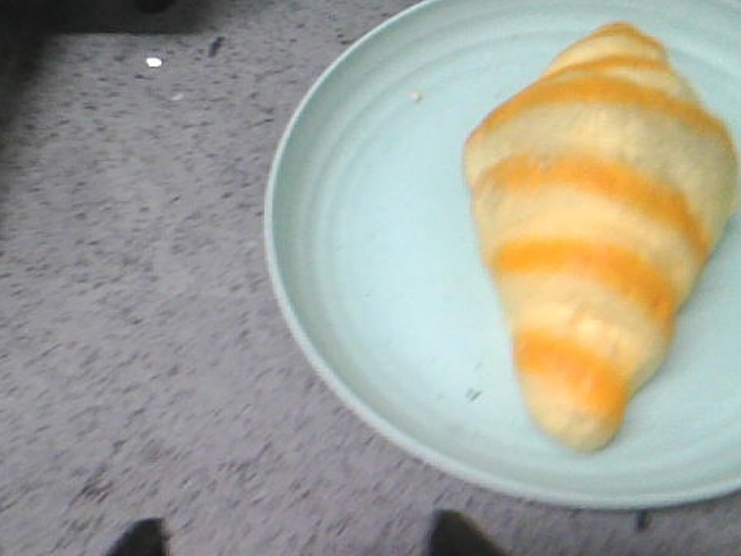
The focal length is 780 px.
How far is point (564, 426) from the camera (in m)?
0.222
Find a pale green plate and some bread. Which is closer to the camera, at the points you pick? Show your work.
Pale green plate: at (382, 282), depth ≈ 26.9 cm
Bread: at (604, 171), depth ≈ 22.7 cm
Compare the depths: 22.7 < 26.9
Closer to the camera: bread
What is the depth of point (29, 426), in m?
0.262
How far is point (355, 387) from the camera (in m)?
0.236
